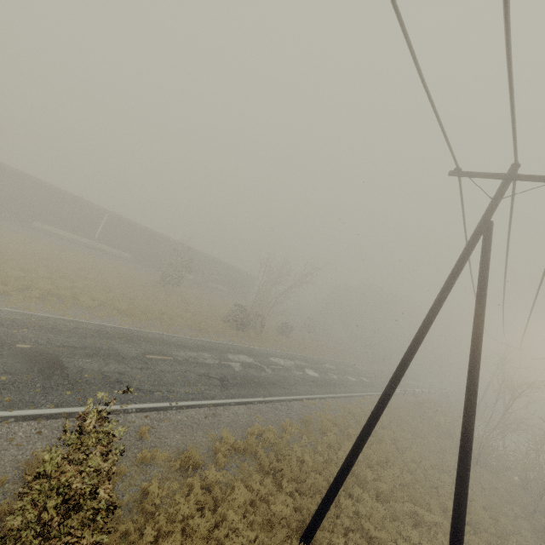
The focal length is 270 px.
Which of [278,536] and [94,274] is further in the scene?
[94,274]

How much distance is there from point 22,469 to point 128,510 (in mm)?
2670

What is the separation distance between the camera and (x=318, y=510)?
25.7 feet

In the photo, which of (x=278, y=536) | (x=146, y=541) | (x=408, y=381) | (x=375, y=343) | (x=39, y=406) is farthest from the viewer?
(x=375, y=343)

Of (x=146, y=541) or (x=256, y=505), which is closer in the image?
(x=146, y=541)

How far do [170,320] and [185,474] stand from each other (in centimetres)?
1486

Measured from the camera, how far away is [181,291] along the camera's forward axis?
31.9 metres

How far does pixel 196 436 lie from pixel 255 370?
8.91 metres

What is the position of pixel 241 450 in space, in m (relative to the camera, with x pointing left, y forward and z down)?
(1.19, 10.40, 6.78)

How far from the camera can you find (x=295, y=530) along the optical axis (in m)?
8.53

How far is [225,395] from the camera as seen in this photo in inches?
547

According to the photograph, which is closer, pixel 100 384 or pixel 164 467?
pixel 164 467

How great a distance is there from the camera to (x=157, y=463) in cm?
834

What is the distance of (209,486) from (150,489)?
2.20 metres

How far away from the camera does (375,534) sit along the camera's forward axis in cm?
922

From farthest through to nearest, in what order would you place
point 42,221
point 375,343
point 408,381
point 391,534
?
1. point 375,343
2. point 408,381
3. point 42,221
4. point 391,534

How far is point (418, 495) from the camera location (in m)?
12.6

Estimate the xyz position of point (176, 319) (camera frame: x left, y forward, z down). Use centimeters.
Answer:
(768, 2184, 379)

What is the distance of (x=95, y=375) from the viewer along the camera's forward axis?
10.6m

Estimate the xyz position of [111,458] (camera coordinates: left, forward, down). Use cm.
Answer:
(300, 509, 348)

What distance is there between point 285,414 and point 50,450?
1220 cm
